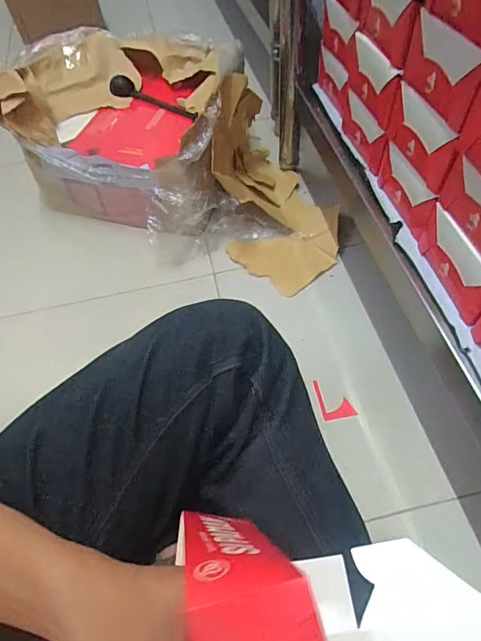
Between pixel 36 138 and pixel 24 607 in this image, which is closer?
pixel 24 607

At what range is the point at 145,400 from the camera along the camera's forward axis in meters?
0.418

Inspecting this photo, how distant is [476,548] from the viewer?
461mm

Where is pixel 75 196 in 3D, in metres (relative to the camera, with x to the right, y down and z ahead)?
(-0.282, -0.212, 0.750)

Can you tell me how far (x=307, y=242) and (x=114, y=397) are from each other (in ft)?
1.378

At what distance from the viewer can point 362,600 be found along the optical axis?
1.182ft

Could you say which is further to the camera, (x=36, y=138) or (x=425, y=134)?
(x=36, y=138)

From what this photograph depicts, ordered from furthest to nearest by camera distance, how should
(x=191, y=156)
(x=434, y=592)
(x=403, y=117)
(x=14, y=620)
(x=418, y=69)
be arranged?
(x=191, y=156) > (x=403, y=117) > (x=418, y=69) > (x=434, y=592) > (x=14, y=620)

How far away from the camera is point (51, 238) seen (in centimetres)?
98.5

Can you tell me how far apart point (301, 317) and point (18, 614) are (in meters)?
0.479

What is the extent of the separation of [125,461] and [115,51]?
71.3 centimetres

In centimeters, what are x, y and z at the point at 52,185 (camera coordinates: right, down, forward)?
(-31.8, -22.9, 74.3)

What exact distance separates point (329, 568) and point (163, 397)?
20.6 cm

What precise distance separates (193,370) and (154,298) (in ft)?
0.973

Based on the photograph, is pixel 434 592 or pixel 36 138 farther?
pixel 36 138

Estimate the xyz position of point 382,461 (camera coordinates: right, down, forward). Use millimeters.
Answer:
(168, 167, 520)

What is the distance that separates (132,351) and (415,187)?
1.090 feet

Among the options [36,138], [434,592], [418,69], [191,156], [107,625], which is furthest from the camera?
[36,138]

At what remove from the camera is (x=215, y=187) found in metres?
0.675

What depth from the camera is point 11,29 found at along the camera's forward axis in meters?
1.015

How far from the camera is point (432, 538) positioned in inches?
18.64

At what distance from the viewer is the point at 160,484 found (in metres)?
0.401

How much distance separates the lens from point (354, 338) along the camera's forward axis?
60.1cm
